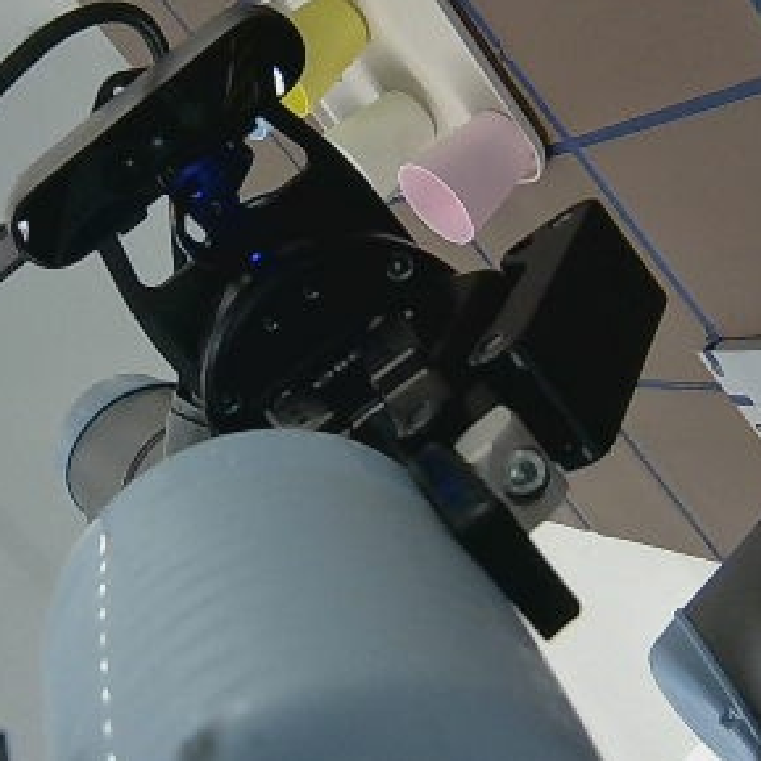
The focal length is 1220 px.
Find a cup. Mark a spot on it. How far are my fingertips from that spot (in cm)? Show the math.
Where the fingertips would meet: pixel (378, 757), depth ~ 16.0 cm
Cup: pixel (467, 175), depth ~ 90.5 cm
Ahead = object depth - fingertip depth = 90.5 - 16.0 = 74.5 cm
Right of the fingertips ~ 12.3 cm
Down from the fingertips ~ -16.3 cm
Total distance = sqrt(ahead**2 + right**2 + down**2) = sqrt(74.5**2 + 12.3**2 + (-16.3)**2) = 77.2 cm
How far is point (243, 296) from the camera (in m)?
0.31
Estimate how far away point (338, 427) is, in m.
0.28
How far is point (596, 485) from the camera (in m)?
1.33
